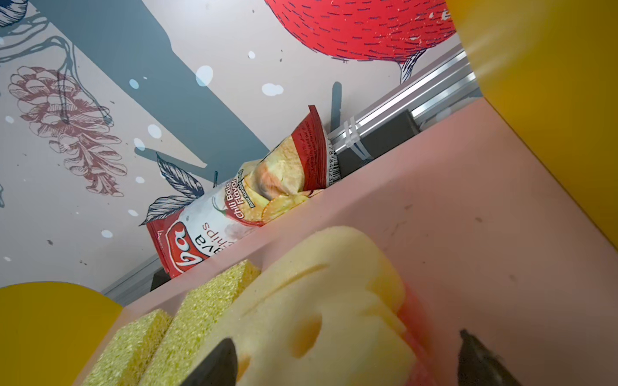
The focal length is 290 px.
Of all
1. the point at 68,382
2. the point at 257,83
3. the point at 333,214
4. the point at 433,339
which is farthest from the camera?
the point at 68,382

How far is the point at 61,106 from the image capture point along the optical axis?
39.8 cm

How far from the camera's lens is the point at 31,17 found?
343 mm

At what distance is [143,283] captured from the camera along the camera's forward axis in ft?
1.48

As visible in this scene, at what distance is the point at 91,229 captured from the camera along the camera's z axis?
1.670 feet

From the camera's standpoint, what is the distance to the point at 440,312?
120mm

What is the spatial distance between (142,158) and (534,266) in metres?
0.45

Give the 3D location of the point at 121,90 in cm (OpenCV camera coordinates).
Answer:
(-21.5, -11.3, 37.3)

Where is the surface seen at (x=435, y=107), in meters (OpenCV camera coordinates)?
(0.116, -0.074, 0.251)

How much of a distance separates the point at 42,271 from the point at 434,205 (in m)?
0.68

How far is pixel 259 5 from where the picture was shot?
293mm

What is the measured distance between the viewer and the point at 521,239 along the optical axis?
0.374ft

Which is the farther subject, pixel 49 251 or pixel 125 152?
pixel 49 251

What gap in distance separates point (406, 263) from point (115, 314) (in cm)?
42.2

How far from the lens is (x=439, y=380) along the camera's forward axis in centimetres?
10.4

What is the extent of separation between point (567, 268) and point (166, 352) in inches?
9.83

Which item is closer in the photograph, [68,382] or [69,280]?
[68,382]

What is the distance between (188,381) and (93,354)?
1.326 feet

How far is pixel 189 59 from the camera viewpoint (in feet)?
1.11

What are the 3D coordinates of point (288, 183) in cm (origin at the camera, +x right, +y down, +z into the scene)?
(-1.6, -0.9, 26.6)

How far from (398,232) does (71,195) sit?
497mm

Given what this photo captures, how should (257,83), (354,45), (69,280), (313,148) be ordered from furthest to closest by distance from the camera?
1. (69,280)
2. (257,83)
3. (354,45)
4. (313,148)

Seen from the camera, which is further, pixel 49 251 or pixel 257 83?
pixel 49 251
